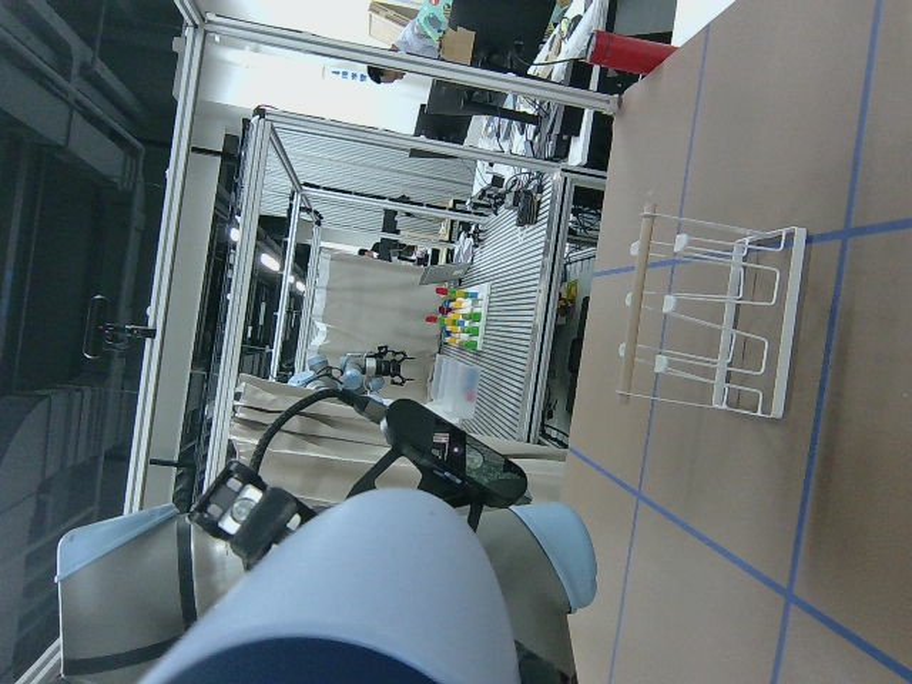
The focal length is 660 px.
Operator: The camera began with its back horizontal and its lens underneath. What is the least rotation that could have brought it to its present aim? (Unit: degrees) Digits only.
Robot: 83
